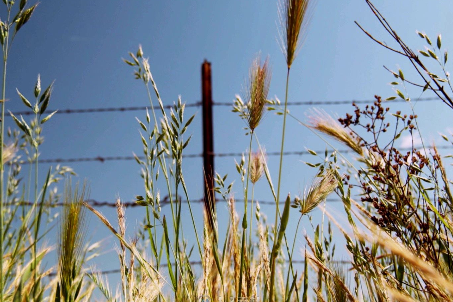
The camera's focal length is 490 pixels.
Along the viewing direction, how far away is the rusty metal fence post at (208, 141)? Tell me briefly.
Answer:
Maybe 249 centimetres.
